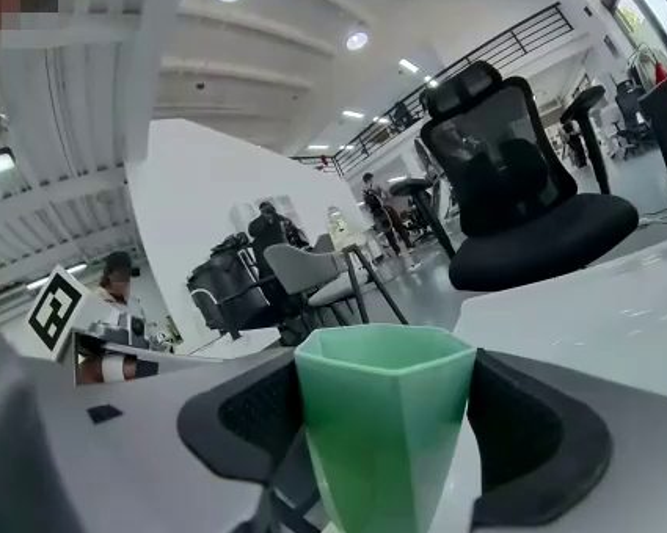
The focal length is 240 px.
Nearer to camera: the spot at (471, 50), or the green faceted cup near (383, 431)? the green faceted cup near (383, 431)
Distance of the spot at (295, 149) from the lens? 6.8m
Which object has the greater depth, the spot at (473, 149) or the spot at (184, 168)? the spot at (184, 168)
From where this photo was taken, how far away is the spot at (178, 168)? 2.9m
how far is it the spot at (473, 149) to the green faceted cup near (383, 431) 1.0m
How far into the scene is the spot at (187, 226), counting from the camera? 2.8m
